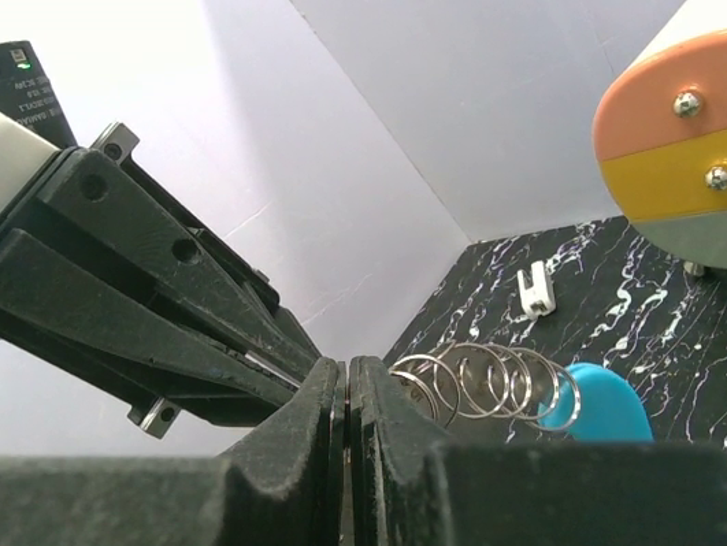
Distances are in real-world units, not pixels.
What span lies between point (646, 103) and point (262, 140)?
22.86 inches

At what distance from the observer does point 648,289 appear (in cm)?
62.1

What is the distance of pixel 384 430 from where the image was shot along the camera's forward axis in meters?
0.087

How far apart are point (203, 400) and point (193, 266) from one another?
0.059 m

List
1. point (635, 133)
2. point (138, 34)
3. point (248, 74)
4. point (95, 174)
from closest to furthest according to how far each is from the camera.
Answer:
point (95, 174) → point (635, 133) → point (138, 34) → point (248, 74)

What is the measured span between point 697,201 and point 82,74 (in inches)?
30.37

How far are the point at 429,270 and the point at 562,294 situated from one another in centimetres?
33.6

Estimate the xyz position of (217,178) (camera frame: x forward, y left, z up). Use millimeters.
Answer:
(838, 226, 145)

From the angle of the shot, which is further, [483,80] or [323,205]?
[323,205]

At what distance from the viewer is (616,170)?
539 mm

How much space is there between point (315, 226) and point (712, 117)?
0.599 meters

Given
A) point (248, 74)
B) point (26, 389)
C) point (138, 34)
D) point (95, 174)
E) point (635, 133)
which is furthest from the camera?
point (248, 74)

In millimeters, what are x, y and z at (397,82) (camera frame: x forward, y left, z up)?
(909, -57, 315)

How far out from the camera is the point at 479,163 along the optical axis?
3.003ft

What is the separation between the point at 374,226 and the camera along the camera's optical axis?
0.972 meters

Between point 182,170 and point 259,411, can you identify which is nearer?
point 259,411

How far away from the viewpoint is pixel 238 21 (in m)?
0.872

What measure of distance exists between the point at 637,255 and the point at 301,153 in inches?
21.08

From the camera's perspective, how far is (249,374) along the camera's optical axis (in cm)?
16.4

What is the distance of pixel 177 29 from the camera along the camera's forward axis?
82.3 centimetres

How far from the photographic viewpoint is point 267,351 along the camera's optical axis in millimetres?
167

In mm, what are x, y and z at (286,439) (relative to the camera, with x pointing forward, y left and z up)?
(85, 12, -27)

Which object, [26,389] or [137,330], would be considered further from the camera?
[26,389]
